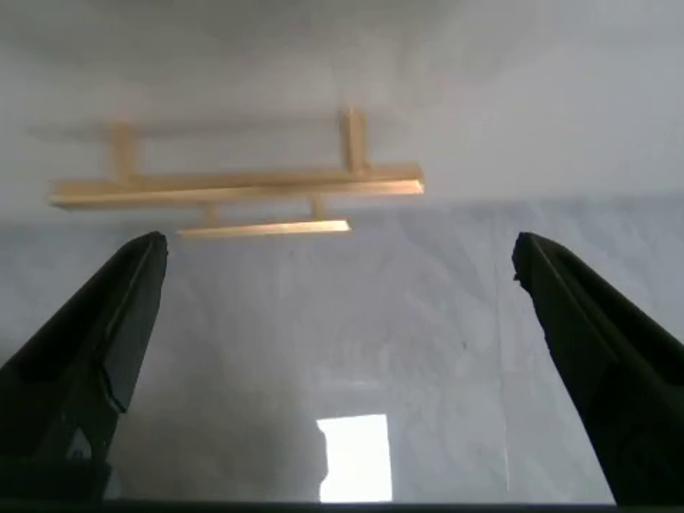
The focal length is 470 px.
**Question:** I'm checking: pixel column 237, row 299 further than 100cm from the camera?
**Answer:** No

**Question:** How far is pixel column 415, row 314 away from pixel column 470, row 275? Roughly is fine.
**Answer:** 8cm

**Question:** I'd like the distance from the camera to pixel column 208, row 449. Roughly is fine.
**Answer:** 55cm

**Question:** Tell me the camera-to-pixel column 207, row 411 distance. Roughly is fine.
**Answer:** 55cm

